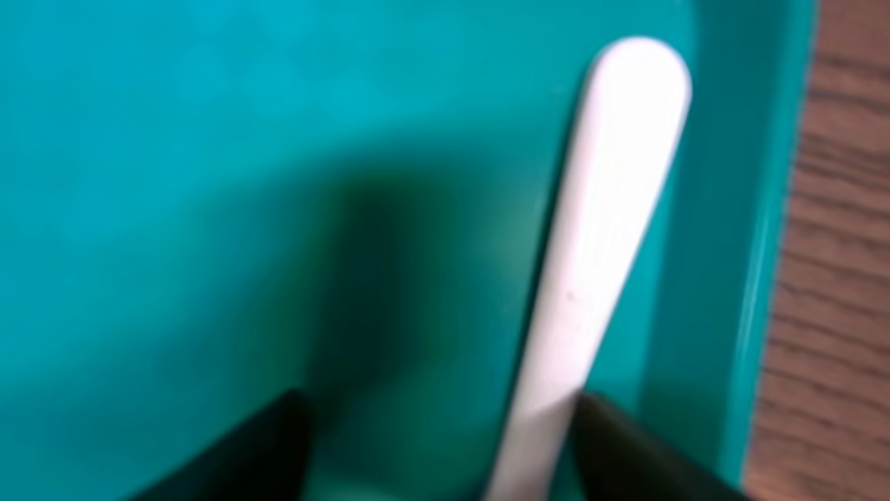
depth reading for the teal tray near (168, 167) - 10.4 cm
L/R of the teal tray near (168, 167) w.r.t. gripper - left
lateral correction for the white fork near (598, 237) - 3.4 cm to the right
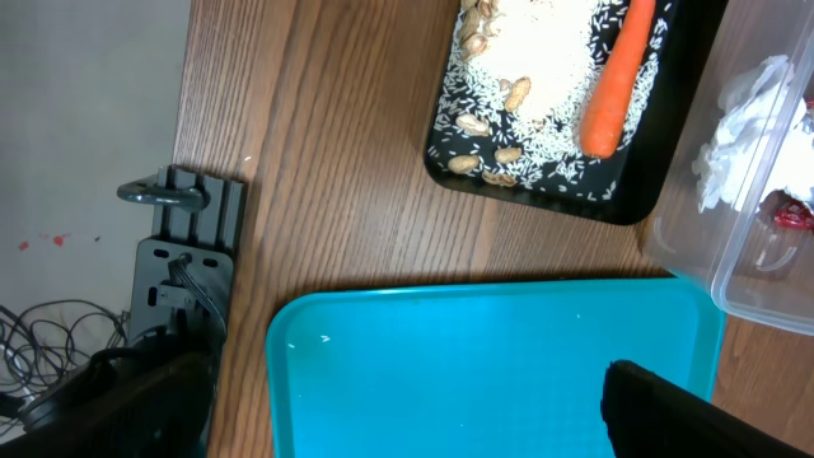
depth reading for the black clamp near (192, 242) - 30.6 cm
L/R of the black clamp near (192, 242) w.r.t. gripper - left
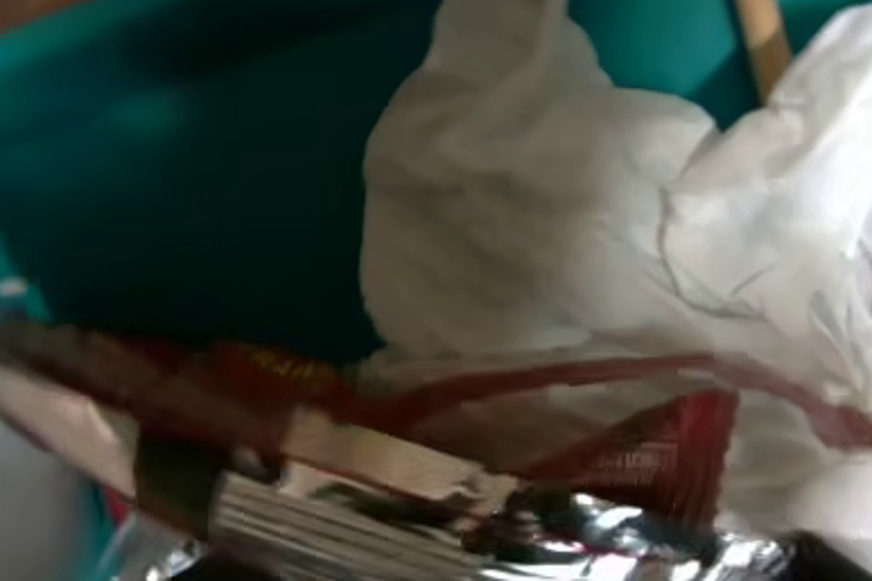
depth reading for the silver-and-red foil wrapper near (443, 545) - 8.0 cm
